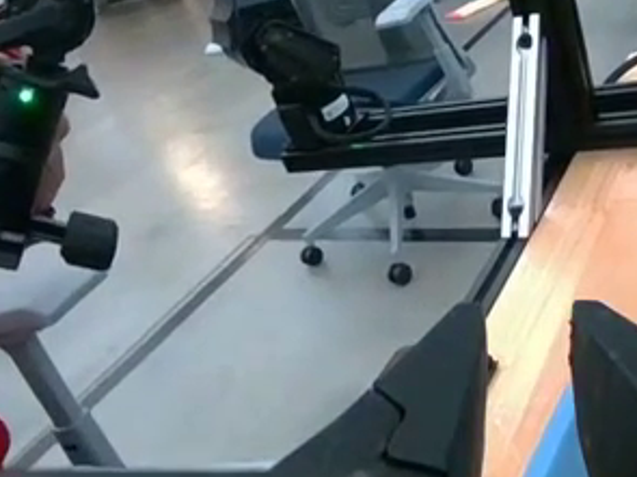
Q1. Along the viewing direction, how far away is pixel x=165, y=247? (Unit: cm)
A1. The estimated depth of pixel x=165, y=247 from the camera is 288.7 centimeters.

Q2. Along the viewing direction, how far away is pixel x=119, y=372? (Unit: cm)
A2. The estimated depth of pixel x=119, y=372 from the camera is 222.0 centimeters.

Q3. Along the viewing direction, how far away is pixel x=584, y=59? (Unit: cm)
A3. The estimated depth of pixel x=584, y=59 from the camera is 45.2 centimeters.

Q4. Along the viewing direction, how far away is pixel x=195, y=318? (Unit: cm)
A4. The estimated depth of pixel x=195, y=318 from the camera is 231.8 centimeters.

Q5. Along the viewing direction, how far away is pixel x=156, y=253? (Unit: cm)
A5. The estimated depth of pixel x=156, y=253 from the camera is 288.2 centimeters.

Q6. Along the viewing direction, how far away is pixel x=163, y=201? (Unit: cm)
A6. The estimated depth of pixel x=163, y=201 from the camera is 335.3 centimeters.

